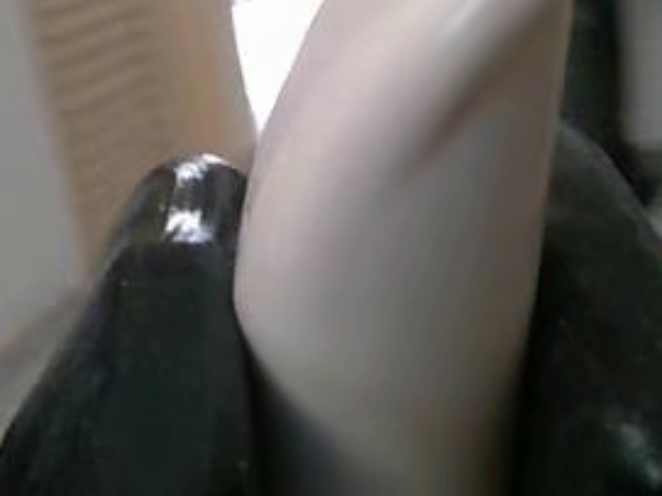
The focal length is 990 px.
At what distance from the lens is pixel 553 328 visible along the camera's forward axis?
6.8 cm

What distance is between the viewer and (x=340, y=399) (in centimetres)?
6.5

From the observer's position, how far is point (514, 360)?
0.07 m

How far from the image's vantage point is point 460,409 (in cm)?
6.7

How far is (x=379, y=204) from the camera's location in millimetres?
58

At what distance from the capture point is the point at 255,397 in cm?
6.6

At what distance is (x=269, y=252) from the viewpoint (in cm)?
6.2
